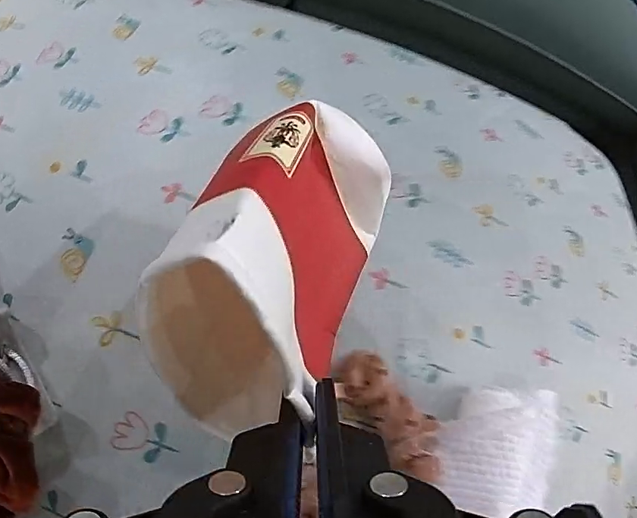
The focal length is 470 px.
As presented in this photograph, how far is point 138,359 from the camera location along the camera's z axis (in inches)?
6.28

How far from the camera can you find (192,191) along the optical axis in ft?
0.632

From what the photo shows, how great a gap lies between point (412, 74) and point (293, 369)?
0.720ft

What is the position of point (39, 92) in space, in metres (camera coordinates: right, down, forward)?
(-0.135, -0.082, 0.187)

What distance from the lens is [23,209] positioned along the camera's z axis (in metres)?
0.165

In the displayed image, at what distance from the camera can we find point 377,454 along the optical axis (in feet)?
0.296

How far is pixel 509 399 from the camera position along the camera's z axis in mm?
175

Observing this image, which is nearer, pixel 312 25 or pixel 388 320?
pixel 388 320

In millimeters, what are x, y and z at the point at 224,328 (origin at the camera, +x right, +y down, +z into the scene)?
(-24, 18, 118)

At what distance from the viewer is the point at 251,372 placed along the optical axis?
12.2 centimetres

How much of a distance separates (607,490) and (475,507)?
0.113 metres

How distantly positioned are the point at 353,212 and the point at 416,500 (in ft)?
0.291

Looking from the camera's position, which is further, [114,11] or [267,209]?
[114,11]

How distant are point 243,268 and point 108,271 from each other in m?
0.092

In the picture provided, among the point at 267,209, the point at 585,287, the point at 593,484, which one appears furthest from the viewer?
the point at 585,287

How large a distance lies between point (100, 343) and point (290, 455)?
0.332 ft

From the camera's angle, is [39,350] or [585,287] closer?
[39,350]

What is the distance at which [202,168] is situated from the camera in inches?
7.81

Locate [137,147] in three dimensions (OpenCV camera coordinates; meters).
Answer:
(-0.080, -0.050, 0.193)

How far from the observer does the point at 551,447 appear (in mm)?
191

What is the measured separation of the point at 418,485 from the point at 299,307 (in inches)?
2.25

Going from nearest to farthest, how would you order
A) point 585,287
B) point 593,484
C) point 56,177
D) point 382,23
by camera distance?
point 56,177, point 593,484, point 585,287, point 382,23

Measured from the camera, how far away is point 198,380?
125mm
